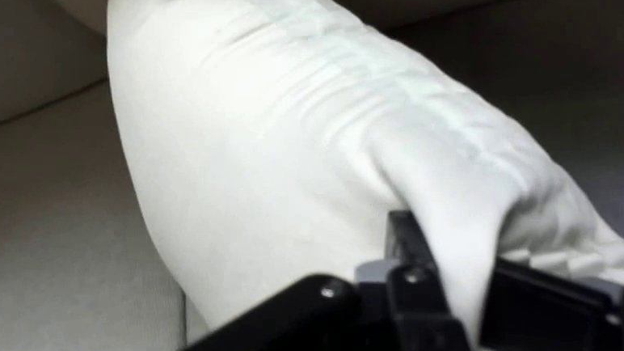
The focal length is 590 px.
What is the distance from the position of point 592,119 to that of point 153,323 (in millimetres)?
423

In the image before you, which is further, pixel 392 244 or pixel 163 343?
pixel 163 343

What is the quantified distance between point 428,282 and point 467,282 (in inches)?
0.57

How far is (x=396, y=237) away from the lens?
0.489 feet

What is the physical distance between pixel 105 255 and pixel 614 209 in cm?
46.7

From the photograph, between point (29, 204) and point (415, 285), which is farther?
point (29, 204)

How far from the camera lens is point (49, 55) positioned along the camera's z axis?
0.566 metres

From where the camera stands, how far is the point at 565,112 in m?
0.419

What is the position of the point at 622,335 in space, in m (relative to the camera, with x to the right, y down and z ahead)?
(0.057, 0.029, 0.108)

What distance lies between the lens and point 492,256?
13.8 centimetres

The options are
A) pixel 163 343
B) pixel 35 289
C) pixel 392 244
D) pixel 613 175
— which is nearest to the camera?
pixel 392 244

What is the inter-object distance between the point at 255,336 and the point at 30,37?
1.703ft

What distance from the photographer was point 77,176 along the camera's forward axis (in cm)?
63.0

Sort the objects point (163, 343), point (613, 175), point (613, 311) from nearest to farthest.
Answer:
point (613, 311)
point (613, 175)
point (163, 343)

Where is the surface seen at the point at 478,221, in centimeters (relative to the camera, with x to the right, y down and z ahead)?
(4.1, 1.1, 14.7)

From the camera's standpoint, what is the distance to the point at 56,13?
0.511 metres

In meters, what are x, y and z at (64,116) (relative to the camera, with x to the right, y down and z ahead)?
(-0.269, -0.064, 0.644)

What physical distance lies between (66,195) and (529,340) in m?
0.611

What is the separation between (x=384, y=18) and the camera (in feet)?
1.497

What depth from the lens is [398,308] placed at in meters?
0.112

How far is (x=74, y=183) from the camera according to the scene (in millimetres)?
631

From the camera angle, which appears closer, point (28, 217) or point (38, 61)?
point (38, 61)

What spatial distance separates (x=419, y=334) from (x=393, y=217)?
0.062m
